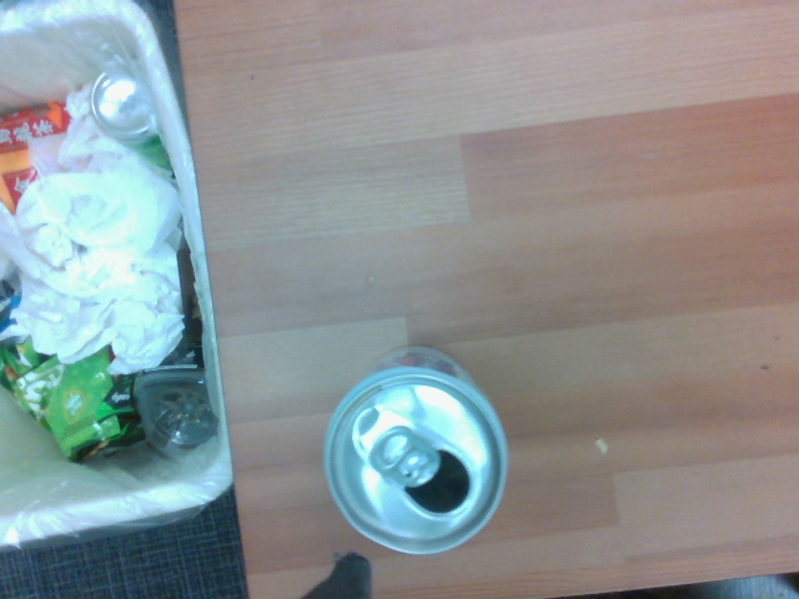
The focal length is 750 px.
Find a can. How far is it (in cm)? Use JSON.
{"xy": [415, 443], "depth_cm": 23.0}
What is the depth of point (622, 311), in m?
0.375
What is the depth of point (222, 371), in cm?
38.0
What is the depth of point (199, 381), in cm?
52.3
